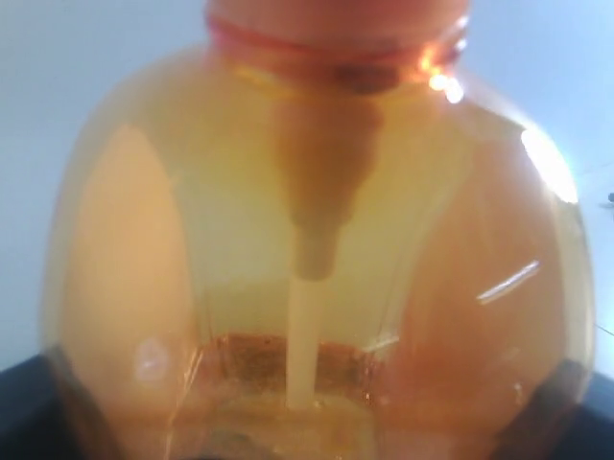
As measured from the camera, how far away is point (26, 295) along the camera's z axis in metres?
0.446

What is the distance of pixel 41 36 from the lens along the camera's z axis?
376 millimetres

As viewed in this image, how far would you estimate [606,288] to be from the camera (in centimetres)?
78.3

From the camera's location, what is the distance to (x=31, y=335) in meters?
0.465

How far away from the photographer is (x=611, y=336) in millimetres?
684

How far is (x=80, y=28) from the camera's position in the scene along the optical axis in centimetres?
38.7

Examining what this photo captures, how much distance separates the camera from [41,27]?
0.373m
